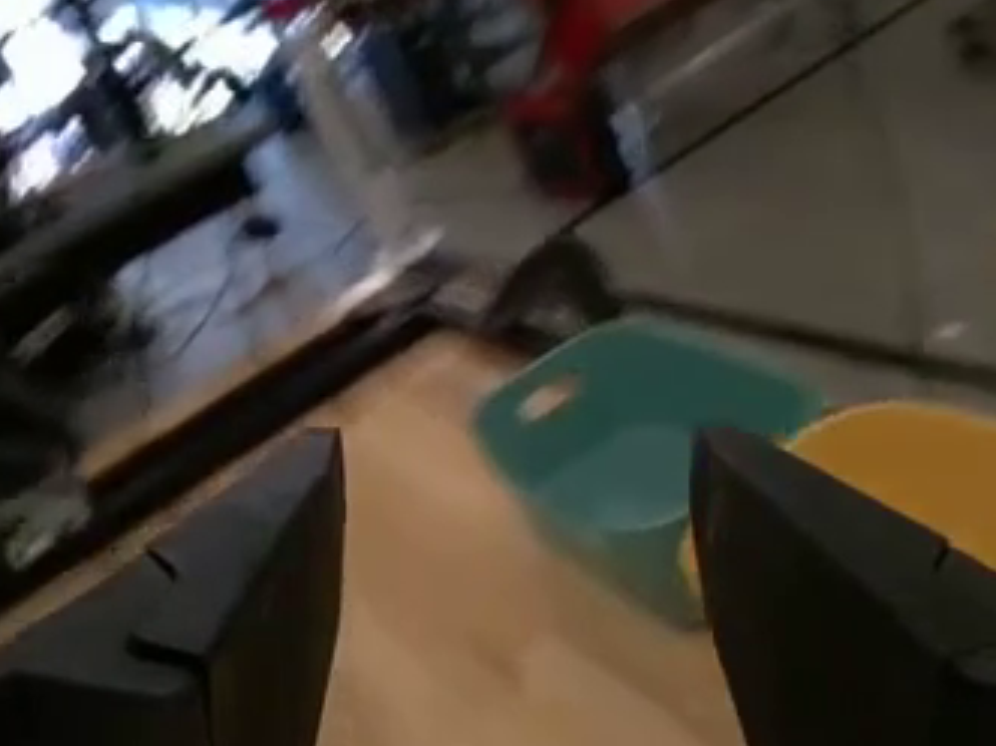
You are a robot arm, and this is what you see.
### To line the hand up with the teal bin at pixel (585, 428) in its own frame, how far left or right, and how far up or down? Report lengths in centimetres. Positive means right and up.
[7.6, -17.7]

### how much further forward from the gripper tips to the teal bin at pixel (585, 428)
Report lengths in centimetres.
34.0

